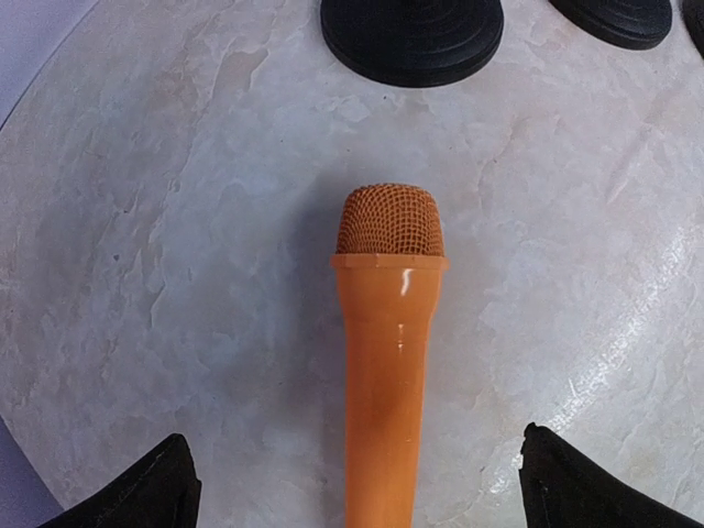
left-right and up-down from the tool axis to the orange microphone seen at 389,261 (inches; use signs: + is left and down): -0.5, -1.0
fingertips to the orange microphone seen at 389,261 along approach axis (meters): 0.066
